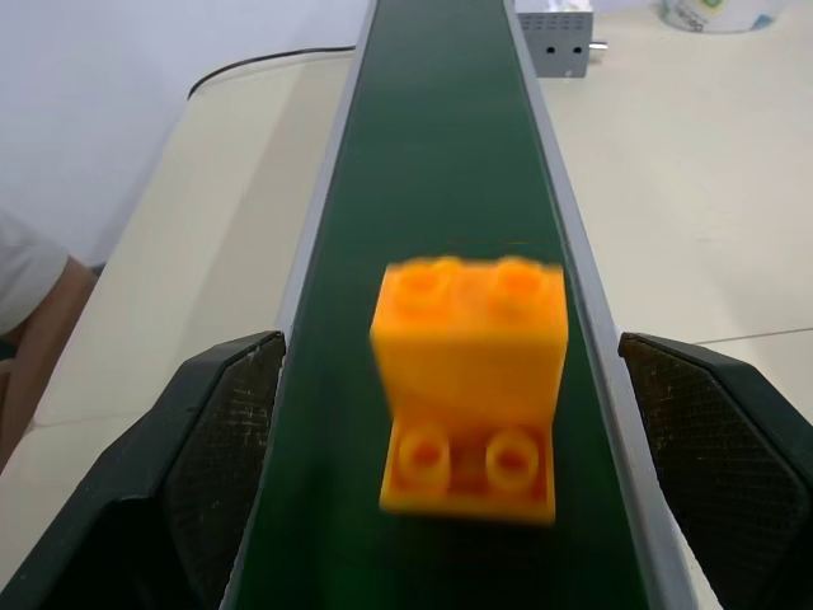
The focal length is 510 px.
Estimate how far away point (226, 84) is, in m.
0.487
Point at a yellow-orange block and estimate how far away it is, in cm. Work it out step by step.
Position in the image: (469, 383)
Opposite edges: (382, 380), (557, 393)
Span in pixels = √((557 − 382)² + (393 − 380)²) = 175 px
Real span ≈ 3.2 cm
Depth = focal length × real span ÷ span in pixels = 510 × 3.2 ÷ 175 = 9.3 cm
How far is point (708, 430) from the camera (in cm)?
7.2
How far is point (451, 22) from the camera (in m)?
0.289
